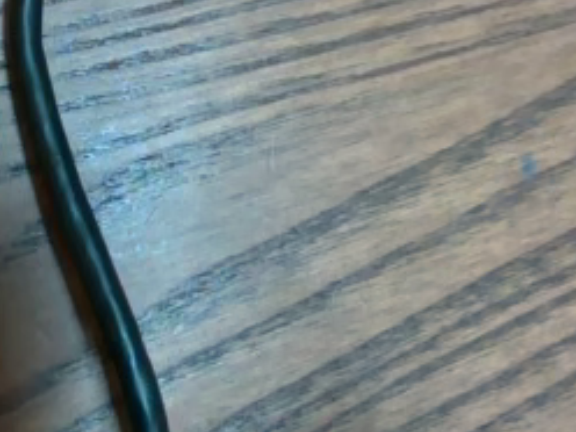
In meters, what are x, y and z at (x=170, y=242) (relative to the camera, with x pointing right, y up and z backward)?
(-0.017, -0.004, -0.110)

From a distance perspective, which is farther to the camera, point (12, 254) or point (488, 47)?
point (488, 47)

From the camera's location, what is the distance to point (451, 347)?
12.7 centimetres

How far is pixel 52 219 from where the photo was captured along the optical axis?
103 millimetres

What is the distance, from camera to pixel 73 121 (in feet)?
0.34

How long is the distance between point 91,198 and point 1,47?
2.5 centimetres

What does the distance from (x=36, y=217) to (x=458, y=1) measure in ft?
0.25

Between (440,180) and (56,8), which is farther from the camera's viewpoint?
(440,180)

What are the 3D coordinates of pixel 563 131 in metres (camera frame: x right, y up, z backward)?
(0.044, 0.014, -0.138)

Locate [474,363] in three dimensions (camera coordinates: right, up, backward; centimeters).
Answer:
(2.9, -2.3, -12.8)

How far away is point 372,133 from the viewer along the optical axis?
12.4 centimetres

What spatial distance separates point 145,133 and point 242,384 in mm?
40

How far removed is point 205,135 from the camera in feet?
0.37

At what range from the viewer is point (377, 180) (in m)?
0.12

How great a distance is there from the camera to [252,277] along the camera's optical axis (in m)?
0.11

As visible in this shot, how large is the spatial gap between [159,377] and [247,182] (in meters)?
0.03

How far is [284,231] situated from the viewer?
117mm

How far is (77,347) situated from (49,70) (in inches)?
1.56

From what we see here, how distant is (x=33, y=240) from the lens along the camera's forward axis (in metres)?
0.10

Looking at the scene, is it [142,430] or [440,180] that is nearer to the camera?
[142,430]

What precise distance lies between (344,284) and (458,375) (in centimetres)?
2.4
